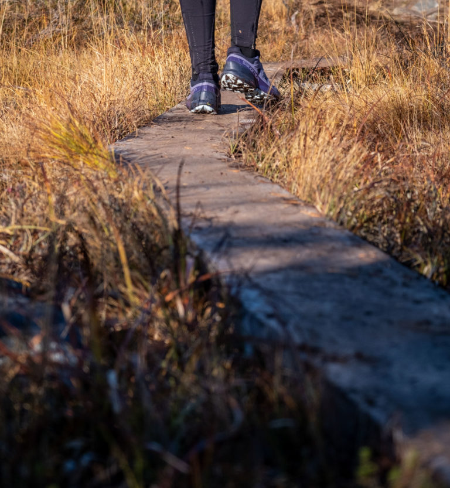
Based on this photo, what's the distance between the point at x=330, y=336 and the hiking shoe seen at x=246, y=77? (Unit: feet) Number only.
4.1
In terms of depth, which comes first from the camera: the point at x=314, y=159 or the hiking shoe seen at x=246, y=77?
point at x=314, y=159
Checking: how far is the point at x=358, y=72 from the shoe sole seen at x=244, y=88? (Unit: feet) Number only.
1.5
